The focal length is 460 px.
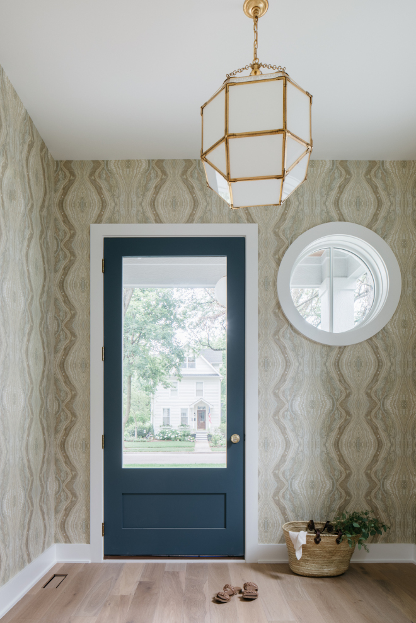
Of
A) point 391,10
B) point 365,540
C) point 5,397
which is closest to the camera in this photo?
point 391,10

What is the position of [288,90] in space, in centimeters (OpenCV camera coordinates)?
(24, -65, 136)

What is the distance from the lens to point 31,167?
2736 millimetres

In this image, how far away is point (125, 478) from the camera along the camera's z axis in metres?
3.01

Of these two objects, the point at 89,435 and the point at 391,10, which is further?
the point at 89,435

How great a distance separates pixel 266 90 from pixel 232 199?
344mm

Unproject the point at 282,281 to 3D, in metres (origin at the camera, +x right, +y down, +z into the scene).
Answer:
(0.49, -0.20, 3.06)

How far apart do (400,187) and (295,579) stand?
101 inches

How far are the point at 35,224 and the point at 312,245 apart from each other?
1809mm

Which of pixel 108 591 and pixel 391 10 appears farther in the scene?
pixel 108 591

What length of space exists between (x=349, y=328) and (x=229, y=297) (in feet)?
2.85

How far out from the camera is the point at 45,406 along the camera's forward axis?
9.52ft

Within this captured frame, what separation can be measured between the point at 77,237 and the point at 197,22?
1.62m

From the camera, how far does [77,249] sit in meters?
3.12

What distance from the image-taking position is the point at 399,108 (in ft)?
8.38

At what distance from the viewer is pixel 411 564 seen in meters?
2.94

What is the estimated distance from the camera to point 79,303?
3092 millimetres

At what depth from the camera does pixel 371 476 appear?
3.02 metres

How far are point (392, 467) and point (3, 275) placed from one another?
8.62ft

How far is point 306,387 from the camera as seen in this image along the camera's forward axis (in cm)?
305

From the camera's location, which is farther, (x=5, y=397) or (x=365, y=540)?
(x=365, y=540)

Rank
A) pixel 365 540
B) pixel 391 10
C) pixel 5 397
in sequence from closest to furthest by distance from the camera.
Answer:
1. pixel 391 10
2. pixel 5 397
3. pixel 365 540

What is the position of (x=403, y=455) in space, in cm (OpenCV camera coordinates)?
(127, 94, 303)
